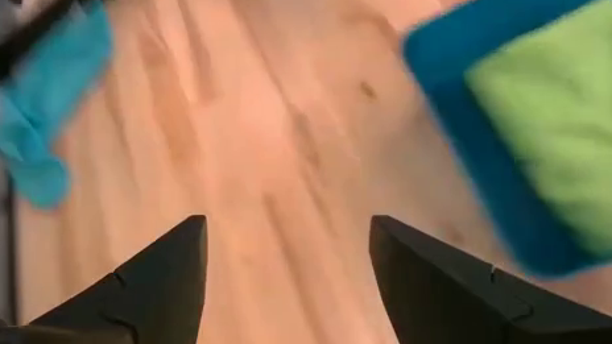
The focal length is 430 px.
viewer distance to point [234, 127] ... 43 cm
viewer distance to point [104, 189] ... 47 cm
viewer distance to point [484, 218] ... 32 cm
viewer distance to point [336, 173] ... 37 cm
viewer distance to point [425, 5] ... 39 cm
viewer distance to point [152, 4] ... 55 cm
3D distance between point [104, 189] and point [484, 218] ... 39 cm
